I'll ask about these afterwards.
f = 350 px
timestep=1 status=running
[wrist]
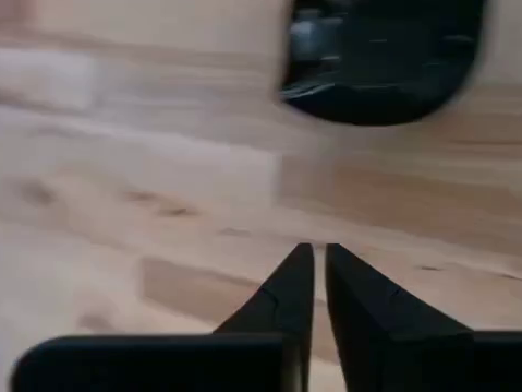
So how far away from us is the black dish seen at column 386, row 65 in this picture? Approximately 0.160 m
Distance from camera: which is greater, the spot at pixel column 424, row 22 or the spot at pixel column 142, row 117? The spot at pixel column 142, row 117
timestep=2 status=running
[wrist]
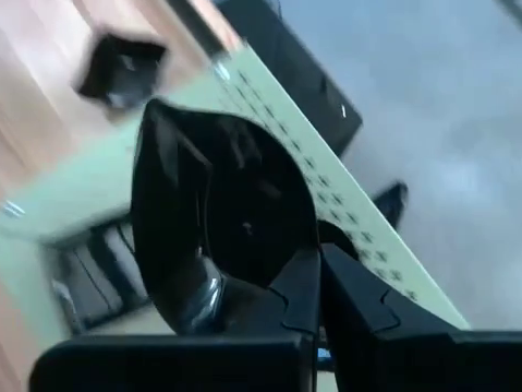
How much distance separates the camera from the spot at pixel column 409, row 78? Approximately 1.357 m
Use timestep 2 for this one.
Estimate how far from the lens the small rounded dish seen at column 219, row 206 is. Approximately 0.134 m
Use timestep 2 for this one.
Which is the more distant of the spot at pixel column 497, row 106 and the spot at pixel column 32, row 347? The spot at pixel column 497, row 106
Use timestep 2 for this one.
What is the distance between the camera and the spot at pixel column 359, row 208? Approximately 0.241 m
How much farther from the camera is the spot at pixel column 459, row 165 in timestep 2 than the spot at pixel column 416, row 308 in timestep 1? 1.209 m
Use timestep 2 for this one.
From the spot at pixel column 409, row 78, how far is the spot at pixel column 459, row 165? Approximately 0.390 m
